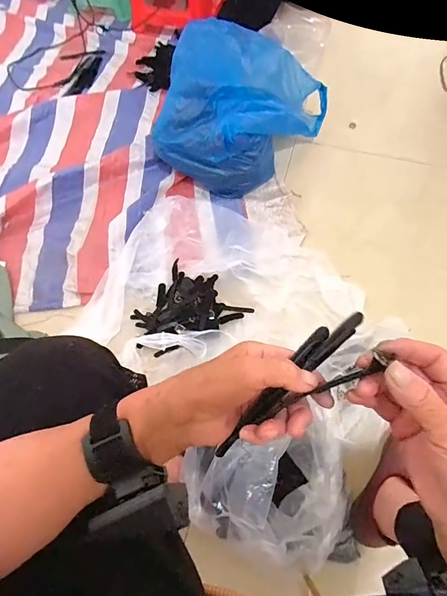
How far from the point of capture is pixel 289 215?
93.0cm

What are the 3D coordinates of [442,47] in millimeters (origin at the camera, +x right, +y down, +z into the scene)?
(699, -799, 1146)

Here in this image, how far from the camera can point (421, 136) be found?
106.3 centimetres

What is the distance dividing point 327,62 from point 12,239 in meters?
1.059

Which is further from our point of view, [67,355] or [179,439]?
[67,355]

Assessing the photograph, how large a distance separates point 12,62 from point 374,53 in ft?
3.980

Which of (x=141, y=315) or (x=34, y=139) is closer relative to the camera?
(x=141, y=315)

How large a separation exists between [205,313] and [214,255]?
0.496 feet

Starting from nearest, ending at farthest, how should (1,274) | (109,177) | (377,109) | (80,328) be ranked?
1. (80,328)
2. (1,274)
3. (109,177)
4. (377,109)

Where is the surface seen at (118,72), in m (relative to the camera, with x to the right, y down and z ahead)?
(-0.340, -0.733, 1.170)

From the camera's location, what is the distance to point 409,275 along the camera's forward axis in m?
0.863

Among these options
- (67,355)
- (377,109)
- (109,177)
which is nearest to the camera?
(67,355)

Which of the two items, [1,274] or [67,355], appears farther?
[1,274]

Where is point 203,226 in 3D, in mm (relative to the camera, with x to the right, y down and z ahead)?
(-50, -181, 913)

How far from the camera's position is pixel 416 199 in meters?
0.922

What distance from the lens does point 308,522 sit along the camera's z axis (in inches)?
21.38

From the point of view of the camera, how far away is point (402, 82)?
112.6 centimetres

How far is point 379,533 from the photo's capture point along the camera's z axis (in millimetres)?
583

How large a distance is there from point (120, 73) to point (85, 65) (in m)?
0.136

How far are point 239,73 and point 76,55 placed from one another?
28.53 inches

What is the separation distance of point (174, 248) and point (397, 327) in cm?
51.3

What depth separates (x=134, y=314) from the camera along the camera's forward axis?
81.1 centimetres

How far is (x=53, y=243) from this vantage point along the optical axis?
0.911m
